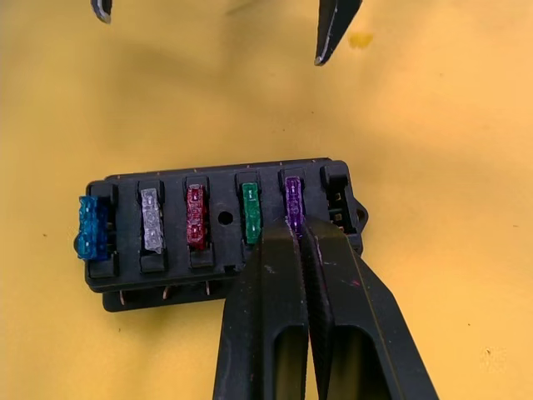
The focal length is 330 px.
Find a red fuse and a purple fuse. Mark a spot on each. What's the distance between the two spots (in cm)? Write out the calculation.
Red fuse: at (196, 212), depth ≈ 10.7 cm
Purple fuse: at (293, 185), depth ≈ 11.0 cm
Difference in the image plane ≈ 3.3 cm
Depth difference = 11.0 - 10.7 = 0.3 cm
Straight-line distance = sqrt(difference in the image plane^2 + depth difference^2) = sqrt(3.3^2 + 0.3^2) = 3.3 cm
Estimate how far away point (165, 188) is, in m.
0.113
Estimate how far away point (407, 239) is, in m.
0.127
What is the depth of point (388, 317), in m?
0.062
